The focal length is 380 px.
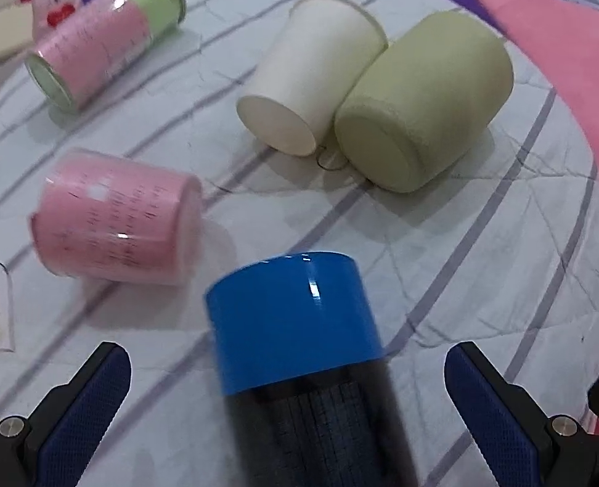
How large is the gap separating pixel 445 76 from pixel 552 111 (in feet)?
0.51

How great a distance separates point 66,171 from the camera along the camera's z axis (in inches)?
5.85

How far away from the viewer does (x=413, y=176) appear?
185mm

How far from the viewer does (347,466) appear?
103 mm

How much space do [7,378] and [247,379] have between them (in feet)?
0.52

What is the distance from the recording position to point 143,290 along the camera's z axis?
0.615ft

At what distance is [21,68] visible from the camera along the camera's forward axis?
29.0cm

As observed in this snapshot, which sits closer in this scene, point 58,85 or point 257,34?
point 58,85

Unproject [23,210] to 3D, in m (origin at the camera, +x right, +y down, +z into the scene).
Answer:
(-0.189, -0.022, 0.209)

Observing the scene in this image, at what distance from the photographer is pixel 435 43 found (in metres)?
0.18

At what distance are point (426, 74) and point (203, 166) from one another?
0.14m

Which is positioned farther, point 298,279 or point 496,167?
point 496,167

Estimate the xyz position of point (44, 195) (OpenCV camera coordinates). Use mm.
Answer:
(-114, -21, 141)

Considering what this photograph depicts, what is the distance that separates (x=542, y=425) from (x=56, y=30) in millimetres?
339

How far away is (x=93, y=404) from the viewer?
3.22 inches

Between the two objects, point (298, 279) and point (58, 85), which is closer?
point (298, 279)

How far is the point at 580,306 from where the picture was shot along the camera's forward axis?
17.8 centimetres

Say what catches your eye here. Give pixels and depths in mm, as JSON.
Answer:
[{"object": "green cup", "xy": [423, 102], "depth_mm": 167}, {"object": "round striped cushion", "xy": [479, 262], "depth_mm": 192}, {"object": "white paper cup", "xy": [306, 71], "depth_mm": 188}, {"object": "pink cup", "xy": [115, 225], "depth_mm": 147}]
